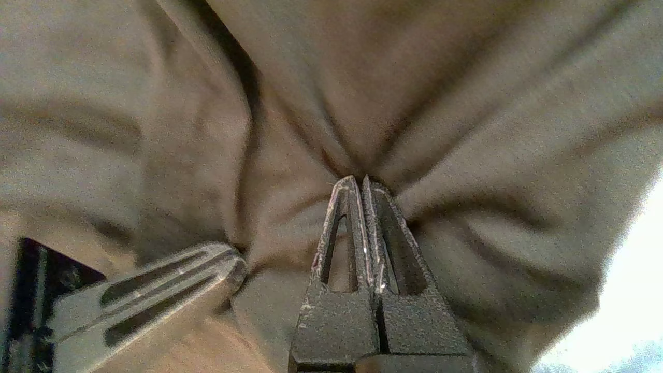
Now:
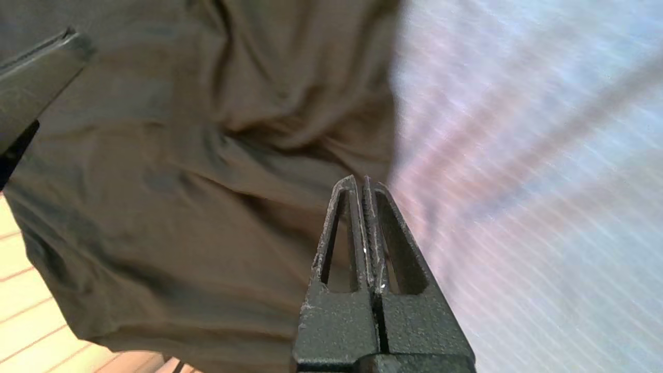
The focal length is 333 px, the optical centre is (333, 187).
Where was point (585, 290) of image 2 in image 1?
out of view
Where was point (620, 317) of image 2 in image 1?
out of view
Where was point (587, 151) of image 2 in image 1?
out of view
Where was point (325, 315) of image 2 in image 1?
on the gripper
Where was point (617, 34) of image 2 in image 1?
out of view
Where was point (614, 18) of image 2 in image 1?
out of view
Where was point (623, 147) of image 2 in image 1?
out of view
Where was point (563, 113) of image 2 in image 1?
out of view
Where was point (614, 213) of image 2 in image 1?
out of view
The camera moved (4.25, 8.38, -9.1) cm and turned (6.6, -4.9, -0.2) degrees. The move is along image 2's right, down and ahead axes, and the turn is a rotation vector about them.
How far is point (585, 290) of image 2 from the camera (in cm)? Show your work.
Match in image 1: out of view, so can't triangulate
Depth by eye ≈ 15.4 cm
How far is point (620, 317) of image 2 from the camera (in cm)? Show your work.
Match in image 1: out of view, so can't triangulate
Depth by eye ≈ 14.9 cm
